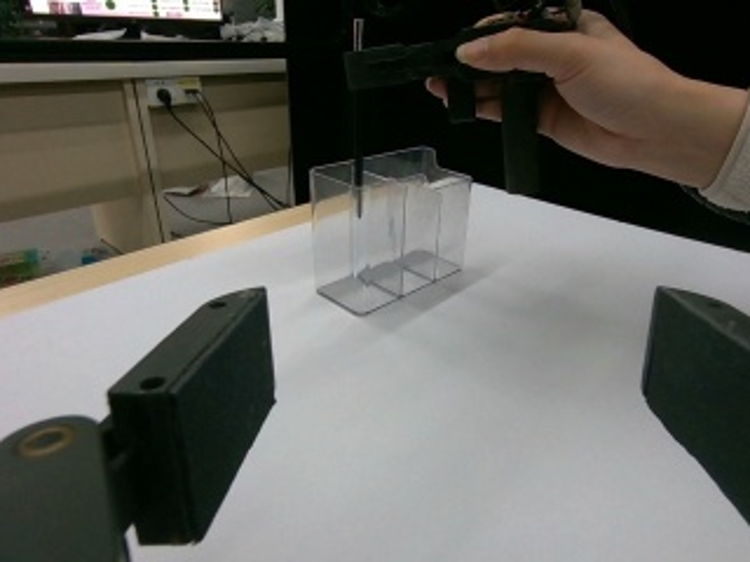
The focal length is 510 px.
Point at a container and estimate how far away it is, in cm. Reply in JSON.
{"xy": [392, 230], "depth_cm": 37.5}
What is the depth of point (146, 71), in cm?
134.2
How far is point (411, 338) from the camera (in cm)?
36.7
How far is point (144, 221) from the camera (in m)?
1.639
